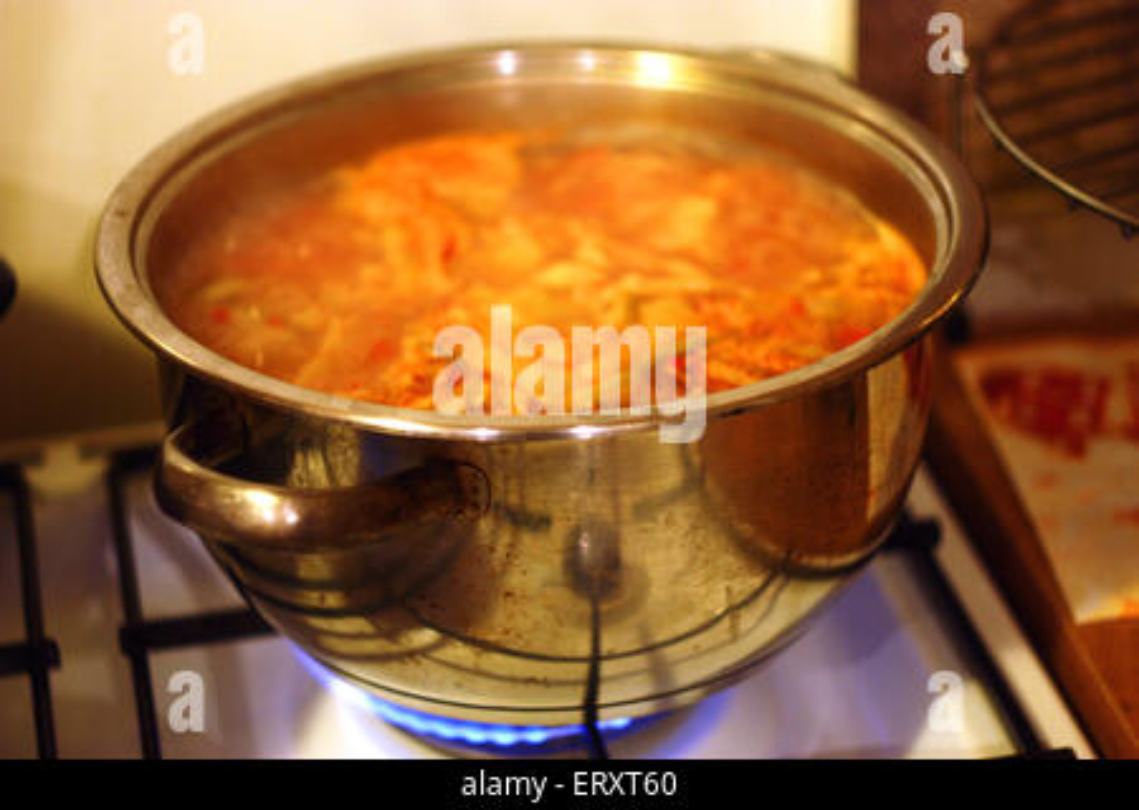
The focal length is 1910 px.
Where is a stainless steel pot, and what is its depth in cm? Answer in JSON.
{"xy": [537, 492], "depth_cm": 49.3}
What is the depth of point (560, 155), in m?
0.71
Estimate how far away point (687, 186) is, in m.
0.69
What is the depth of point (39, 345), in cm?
73.5
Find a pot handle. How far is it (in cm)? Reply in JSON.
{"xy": [304, 504], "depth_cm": 48.5}
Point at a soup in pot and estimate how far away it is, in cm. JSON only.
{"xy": [542, 261], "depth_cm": 65.4}
